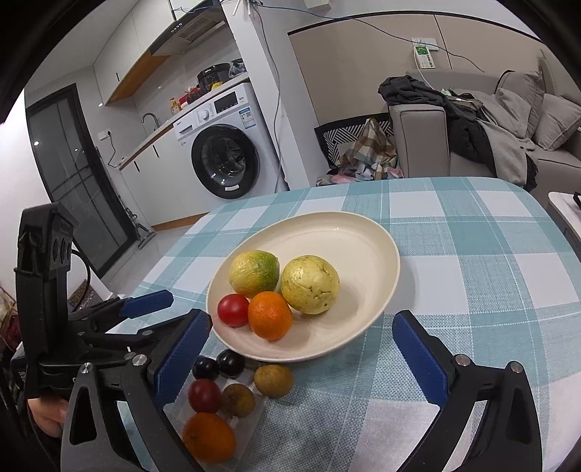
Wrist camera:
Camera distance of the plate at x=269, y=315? 6.3 inches
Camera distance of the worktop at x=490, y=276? 6.1 inches
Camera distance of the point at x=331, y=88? 47.7 inches
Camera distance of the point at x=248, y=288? 7.9 inches
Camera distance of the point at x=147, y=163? 58.8 inches
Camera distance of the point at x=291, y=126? 40.0 inches
